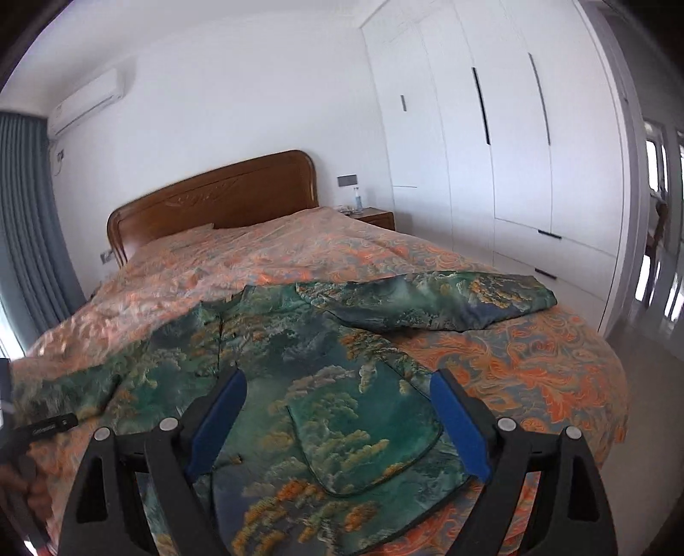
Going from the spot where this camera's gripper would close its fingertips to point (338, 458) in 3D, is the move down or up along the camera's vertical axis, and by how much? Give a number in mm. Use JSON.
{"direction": "down", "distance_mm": 126}

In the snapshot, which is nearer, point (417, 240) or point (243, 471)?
point (243, 471)

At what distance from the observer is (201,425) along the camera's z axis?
0.221 feet

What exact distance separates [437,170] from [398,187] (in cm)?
58.0

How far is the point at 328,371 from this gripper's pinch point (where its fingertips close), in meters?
0.229

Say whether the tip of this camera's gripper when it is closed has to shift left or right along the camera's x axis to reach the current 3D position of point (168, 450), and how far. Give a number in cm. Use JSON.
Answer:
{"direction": "left", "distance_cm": 5.0}

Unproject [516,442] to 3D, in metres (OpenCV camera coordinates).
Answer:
(0.055, 0.044, 0.055)

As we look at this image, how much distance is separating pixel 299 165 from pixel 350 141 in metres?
0.551

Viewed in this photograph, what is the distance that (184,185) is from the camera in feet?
5.303

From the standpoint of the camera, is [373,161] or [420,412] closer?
[420,412]

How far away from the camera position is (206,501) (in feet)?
0.581

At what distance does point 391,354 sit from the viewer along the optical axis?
34.6cm

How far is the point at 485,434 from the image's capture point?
6.2 cm

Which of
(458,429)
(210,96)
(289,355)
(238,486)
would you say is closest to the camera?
(458,429)

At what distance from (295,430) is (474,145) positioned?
1.739 metres

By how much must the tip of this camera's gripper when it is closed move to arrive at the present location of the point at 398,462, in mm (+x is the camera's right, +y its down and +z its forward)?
(57, 118, 73)

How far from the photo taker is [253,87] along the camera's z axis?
60.60 inches

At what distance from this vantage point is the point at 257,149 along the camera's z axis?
70.17 inches

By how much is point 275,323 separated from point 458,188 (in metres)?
1.643

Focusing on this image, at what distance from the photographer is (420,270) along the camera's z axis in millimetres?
611

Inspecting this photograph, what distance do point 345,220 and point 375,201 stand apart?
42.45 inches

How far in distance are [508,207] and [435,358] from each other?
1332 mm

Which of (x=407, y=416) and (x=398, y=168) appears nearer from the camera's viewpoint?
(x=407, y=416)

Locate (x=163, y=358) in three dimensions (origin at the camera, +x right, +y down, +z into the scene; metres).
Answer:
(-0.358, 0.128, 0.442)

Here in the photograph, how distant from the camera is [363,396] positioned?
11.59 inches

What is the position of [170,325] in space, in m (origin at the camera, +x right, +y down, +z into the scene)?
(-0.417, 0.073, 0.556)

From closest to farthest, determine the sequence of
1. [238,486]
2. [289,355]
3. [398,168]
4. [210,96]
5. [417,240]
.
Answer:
[238,486], [289,355], [417,240], [210,96], [398,168]
